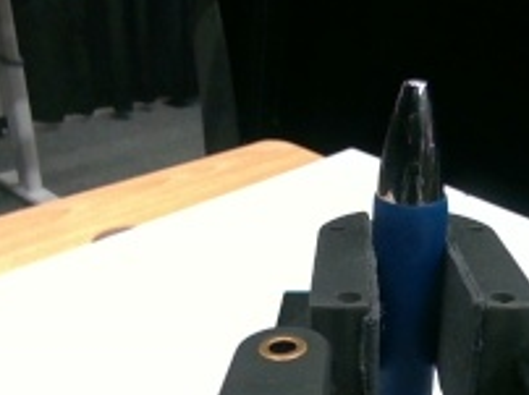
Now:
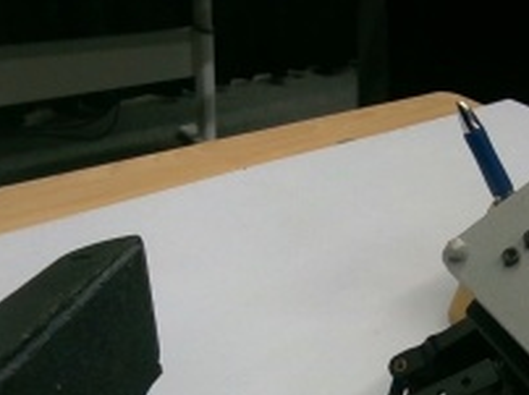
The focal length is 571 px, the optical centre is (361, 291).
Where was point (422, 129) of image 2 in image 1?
[227, 205]
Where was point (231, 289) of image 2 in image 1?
out of view
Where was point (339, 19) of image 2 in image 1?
[187, 46]
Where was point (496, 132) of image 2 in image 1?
[332, 200]
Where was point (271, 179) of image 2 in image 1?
out of view
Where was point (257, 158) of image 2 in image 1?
out of view
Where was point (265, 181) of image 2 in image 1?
out of view
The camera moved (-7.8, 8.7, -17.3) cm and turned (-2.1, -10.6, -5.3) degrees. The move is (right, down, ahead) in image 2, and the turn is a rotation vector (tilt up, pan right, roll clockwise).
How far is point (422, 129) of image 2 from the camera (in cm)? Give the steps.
In image 1: (227, 205)
Lens distortion: small
Without the rotation = (227, 205) rotated by (2.1, 10.6, 5.3) degrees = (344, 179)
Disparity in x = 344 − 422 = -78 px
Pixels from centre = 344 − 361 = -17 px
Depth = (focal length × move right − pixels from centre × move ahead) / disparity = (571 × (-7.8) − (-17) × (-17.3)) / (-78) = (-4453.8 − 294.1) / (-78) = -4747.9 / (-78) = 60.9 cm
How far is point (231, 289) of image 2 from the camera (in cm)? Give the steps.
In image 1: out of view, so can't triangulate
Depth by eye ≈ 35.2 cm
